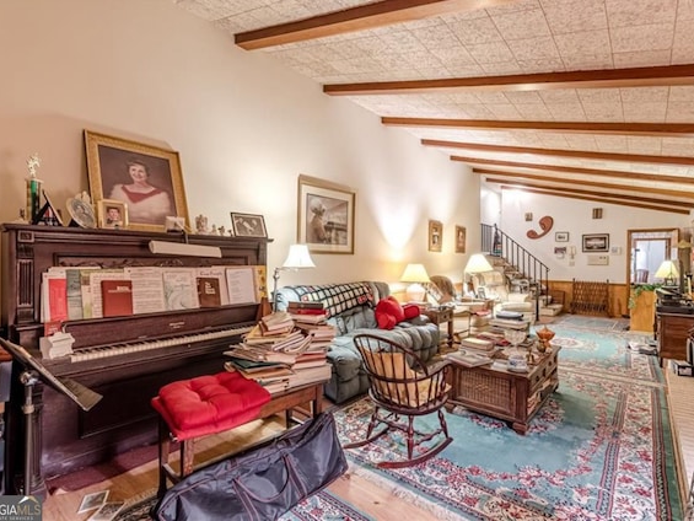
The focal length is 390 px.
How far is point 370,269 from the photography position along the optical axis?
5594mm

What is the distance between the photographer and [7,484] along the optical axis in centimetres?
220

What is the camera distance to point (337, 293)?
14.8ft

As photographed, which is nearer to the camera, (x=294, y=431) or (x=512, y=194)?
(x=294, y=431)

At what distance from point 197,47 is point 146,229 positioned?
1657 mm

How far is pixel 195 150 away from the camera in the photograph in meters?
3.42

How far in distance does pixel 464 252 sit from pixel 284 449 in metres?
7.15

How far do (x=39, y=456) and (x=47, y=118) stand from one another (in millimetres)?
2051

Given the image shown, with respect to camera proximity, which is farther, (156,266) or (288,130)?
(288,130)

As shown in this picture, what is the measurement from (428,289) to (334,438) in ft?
13.6

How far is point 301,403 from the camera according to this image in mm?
2465

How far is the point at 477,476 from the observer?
241 centimetres

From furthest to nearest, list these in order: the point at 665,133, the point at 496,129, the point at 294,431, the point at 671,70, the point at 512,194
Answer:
the point at 512,194
the point at 496,129
the point at 665,133
the point at 671,70
the point at 294,431

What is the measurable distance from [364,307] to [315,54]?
2839 millimetres

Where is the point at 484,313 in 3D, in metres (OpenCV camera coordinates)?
(2.37, 0.92, 6.63)

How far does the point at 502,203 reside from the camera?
36.7 ft

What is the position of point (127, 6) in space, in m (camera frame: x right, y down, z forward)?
(-1.62, -1.88, 2.94)

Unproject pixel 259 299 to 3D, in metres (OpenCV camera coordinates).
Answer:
(-0.74, 0.33, 3.34)

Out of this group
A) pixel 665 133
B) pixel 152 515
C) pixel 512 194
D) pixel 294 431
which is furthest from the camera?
pixel 512 194

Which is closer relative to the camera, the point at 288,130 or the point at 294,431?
the point at 294,431

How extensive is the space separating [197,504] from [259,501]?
0.31 m

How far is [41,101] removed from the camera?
2572 mm

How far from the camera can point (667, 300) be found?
5.15 metres
